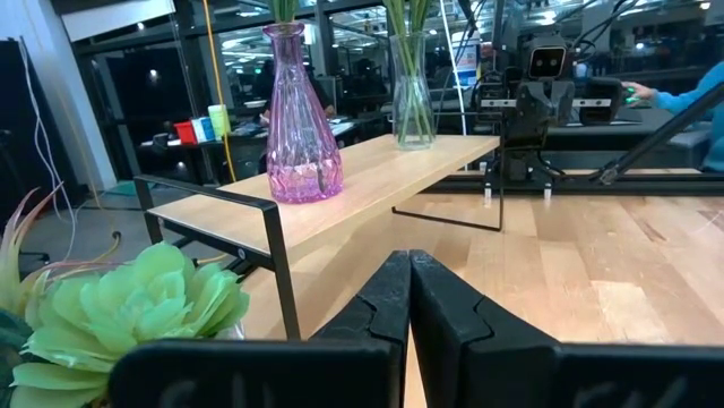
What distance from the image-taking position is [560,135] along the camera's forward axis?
95.4cm

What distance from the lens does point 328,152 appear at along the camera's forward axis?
32.3 centimetres

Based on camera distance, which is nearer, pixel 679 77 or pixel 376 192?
pixel 376 192

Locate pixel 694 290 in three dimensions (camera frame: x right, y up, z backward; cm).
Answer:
(35.3, -8.9, -38.9)

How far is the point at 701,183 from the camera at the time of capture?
2.076 feet

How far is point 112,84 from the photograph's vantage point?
4.01 metres

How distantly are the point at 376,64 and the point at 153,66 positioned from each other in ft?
7.88

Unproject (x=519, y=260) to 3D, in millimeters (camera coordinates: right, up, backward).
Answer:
(206, -70, -488)

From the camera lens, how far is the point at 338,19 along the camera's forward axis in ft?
11.16

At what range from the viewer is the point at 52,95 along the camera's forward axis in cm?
369.8

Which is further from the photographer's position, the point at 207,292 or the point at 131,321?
the point at 207,292

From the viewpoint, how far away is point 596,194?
677mm

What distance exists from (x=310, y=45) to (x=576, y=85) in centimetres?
336.8

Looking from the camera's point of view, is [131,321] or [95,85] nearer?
[131,321]

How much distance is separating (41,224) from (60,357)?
4.52 meters

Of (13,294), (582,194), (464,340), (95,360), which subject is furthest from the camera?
(582,194)

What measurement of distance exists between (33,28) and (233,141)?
3.05m

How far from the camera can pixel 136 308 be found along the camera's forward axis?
175 mm

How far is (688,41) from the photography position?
2948 millimetres

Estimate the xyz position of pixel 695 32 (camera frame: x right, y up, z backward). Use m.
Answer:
(2.654, 1.411, -2.926)

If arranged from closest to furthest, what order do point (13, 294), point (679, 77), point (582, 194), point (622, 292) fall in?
point (13, 294) → point (622, 292) → point (582, 194) → point (679, 77)

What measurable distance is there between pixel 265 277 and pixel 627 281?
45.2 cm

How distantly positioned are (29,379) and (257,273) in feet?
1.24
